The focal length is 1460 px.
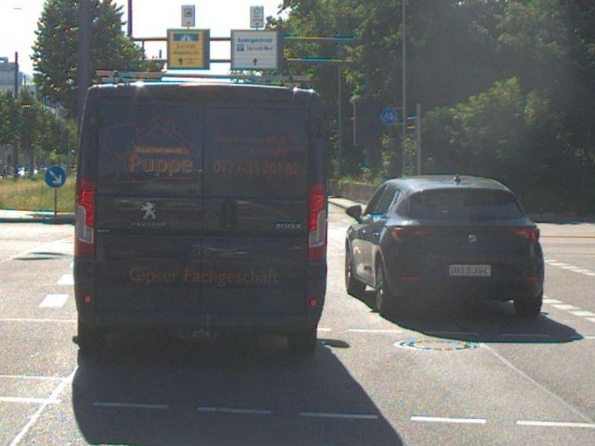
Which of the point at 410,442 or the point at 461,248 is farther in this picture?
the point at 461,248

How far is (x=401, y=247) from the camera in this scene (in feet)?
49.4

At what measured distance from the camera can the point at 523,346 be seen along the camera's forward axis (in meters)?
13.1

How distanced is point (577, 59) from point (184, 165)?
40367 millimetres

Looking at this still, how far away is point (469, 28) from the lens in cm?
5496

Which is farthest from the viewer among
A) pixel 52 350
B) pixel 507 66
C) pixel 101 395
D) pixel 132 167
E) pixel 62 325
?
pixel 507 66

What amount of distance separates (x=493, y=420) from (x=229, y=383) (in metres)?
2.11

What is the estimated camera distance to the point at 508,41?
50847 millimetres

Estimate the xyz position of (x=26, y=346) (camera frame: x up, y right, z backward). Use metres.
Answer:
(-1.01, -2.32, -12.48)

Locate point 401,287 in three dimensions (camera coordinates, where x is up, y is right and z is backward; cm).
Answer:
(-63, 106, -1499)

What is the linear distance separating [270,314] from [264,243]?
530 millimetres

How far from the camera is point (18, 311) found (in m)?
15.3

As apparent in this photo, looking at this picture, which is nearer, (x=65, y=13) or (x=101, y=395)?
(x=101, y=395)

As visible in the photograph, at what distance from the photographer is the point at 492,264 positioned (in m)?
14.6

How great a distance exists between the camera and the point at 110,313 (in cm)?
1119

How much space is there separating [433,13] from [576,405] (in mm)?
45795

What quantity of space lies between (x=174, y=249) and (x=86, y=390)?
1.47 metres

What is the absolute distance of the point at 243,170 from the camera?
446 inches

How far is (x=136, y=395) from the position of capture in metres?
10.0

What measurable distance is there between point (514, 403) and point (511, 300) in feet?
16.6

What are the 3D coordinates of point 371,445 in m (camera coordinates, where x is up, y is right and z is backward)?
(-1.23, 0.43, -8.51)

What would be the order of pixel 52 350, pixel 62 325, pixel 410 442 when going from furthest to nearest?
1. pixel 62 325
2. pixel 52 350
3. pixel 410 442

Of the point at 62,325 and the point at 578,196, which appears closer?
the point at 62,325
